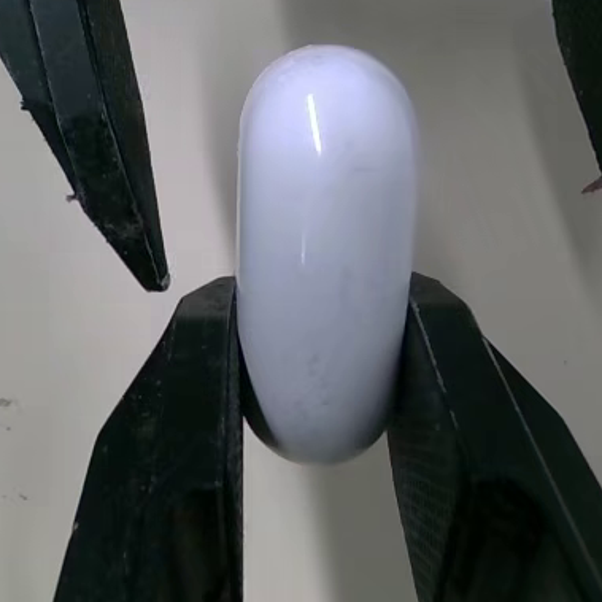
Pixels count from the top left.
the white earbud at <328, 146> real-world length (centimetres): 4.9
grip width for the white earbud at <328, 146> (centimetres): 2.0
